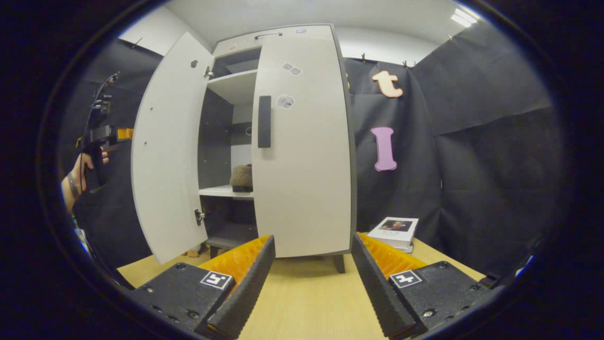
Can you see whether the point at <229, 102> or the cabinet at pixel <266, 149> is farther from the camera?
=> point at <229, 102>
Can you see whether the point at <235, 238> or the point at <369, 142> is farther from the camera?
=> point at <369, 142>
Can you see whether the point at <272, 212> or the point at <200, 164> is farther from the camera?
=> point at <200, 164>
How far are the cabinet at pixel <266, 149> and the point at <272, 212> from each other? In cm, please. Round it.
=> 18
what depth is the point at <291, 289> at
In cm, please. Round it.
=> 35
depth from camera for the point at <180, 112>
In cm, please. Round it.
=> 39
